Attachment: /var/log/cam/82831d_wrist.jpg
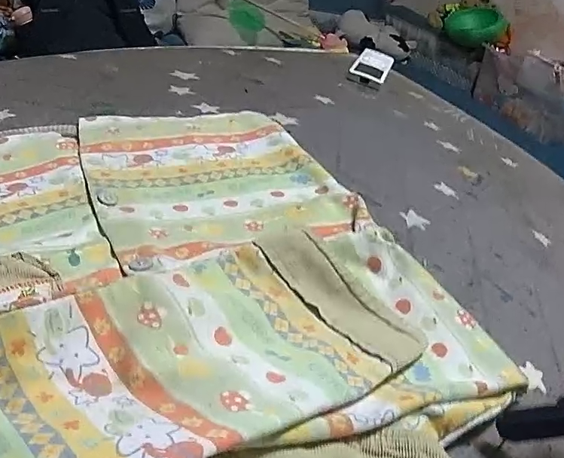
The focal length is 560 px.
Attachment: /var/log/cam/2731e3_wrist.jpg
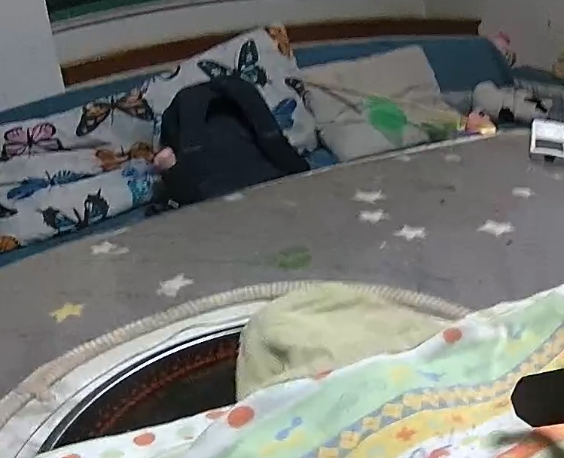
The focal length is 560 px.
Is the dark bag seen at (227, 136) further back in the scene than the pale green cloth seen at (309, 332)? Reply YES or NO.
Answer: YES
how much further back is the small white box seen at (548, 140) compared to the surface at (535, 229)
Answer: 21.3 cm
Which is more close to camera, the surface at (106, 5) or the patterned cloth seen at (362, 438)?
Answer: the patterned cloth seen at (362, 438)
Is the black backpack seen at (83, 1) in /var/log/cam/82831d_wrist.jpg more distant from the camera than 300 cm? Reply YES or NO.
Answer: NO
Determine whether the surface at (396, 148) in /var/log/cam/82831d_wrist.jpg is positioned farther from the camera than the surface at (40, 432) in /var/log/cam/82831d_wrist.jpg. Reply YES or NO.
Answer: YES
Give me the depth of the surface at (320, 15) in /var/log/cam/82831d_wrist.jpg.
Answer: 225.6 cm
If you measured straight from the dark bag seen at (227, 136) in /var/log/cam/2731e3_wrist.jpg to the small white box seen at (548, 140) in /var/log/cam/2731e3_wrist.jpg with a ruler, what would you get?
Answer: 100.6 cm
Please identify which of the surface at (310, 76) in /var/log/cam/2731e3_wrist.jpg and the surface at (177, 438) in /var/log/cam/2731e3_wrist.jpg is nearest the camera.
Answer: the surface at (177, 438) in /var/log/cam/2731e3_wrist.jpg
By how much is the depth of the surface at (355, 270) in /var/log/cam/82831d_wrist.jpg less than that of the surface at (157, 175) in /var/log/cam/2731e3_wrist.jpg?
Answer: 131.4 cm
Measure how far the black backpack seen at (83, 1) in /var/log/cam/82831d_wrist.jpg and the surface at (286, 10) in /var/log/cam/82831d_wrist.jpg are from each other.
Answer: 87.5 cm
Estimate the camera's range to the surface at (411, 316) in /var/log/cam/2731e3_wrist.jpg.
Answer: 26.5 cm
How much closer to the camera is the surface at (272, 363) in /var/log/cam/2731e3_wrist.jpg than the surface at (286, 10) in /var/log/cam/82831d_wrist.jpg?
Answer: 183.5 cm
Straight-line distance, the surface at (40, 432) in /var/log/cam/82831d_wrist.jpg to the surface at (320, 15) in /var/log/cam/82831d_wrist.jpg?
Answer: 231.6 cm
